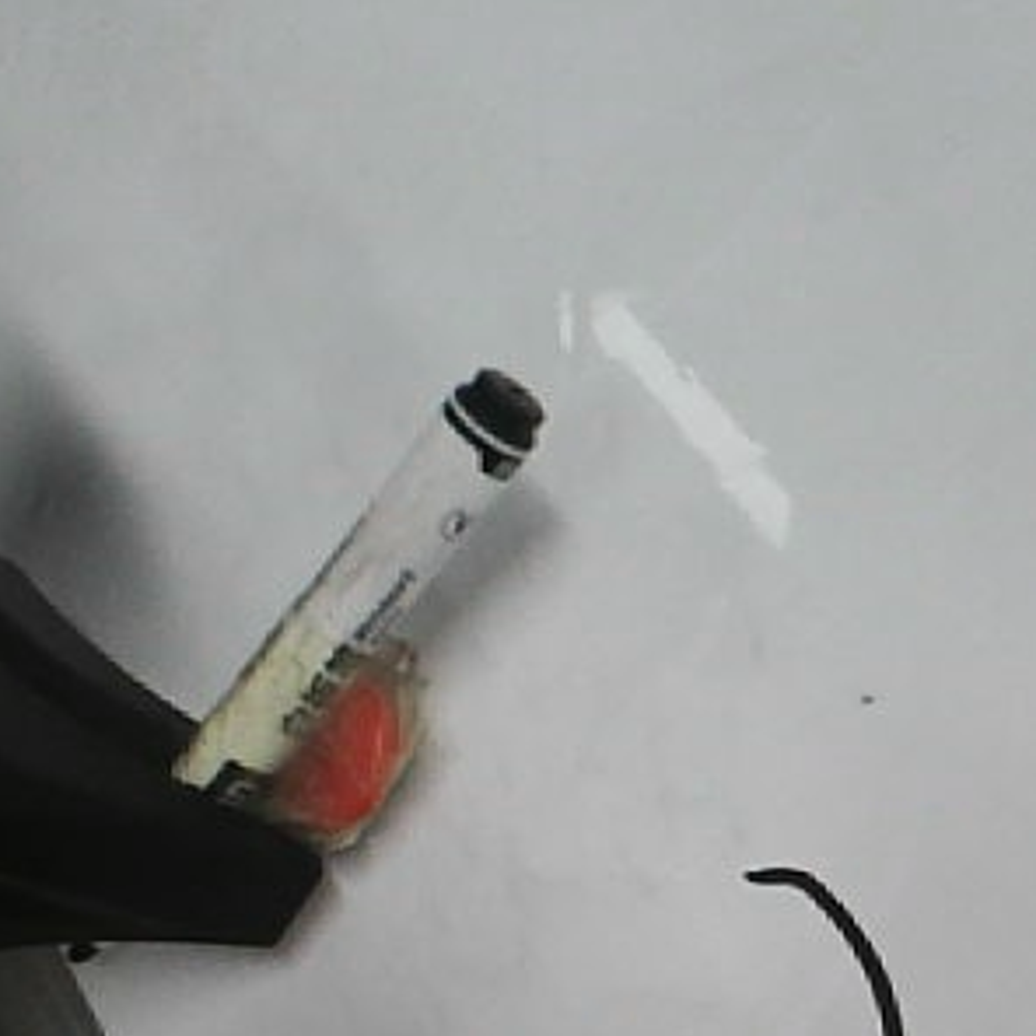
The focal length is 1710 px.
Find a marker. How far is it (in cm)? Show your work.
Location: (330, 642)
Edges: (215, 796), (524, 389)
Apparent size = √((524 - 215)² + (796 - 389)²) = 511 px
Actual size ≈ 8.7 cm
Distance = focal length · actual size / apparent size = 1710 · 8.7 / 511 = 29.1 cm
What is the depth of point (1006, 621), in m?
0.27
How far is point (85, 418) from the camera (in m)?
0.38
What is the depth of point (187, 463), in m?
0.36
